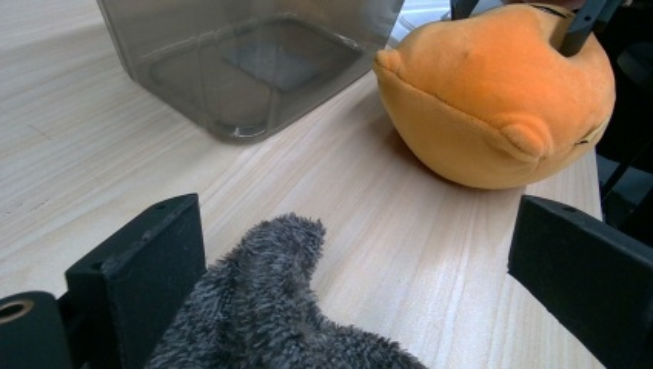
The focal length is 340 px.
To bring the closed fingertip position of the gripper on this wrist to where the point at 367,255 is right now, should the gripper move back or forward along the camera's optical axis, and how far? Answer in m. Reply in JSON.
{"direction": "forward", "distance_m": 0.065}

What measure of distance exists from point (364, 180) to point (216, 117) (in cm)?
9.9

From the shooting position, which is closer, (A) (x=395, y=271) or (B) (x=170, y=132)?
(A) (x=395, y=271)

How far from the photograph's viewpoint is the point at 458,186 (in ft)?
0.749

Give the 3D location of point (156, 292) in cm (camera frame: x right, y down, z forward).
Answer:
(-3.6, 2.3, 6.9)

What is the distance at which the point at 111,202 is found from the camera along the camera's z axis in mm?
171

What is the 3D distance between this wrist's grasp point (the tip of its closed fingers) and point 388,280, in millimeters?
74

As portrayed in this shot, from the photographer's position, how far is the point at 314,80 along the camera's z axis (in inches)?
8.92

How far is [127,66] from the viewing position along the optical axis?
220 millimetres

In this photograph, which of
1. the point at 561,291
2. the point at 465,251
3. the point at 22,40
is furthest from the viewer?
the point at 22,40

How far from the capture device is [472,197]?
22.3 centimetres

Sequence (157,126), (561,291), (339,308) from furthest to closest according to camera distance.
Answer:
1. (157,126)
2. (339,308)
3. (561,291)

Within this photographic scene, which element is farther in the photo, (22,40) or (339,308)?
(22,40)

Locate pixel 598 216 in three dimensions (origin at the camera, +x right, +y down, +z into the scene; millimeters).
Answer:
(193, 22, 235)

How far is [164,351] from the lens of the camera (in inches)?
4.02

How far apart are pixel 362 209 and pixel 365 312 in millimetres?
62

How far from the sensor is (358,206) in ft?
0.656

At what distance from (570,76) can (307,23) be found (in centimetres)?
14.0

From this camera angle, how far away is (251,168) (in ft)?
0.670

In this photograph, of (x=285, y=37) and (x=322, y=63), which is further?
(x=322, y=63)

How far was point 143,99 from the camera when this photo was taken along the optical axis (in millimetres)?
228

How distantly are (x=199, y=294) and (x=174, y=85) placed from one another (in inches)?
5.23

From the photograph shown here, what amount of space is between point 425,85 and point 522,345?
0.140m

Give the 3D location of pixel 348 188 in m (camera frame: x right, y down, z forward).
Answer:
(0.014, 0.002, 0.208)

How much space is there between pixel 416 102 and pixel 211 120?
0.404 feet

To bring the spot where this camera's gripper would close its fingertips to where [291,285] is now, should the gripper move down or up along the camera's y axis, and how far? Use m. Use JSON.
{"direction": "down", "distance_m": 0.028}

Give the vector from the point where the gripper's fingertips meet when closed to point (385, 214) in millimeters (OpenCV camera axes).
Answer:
(26, 10, 86)
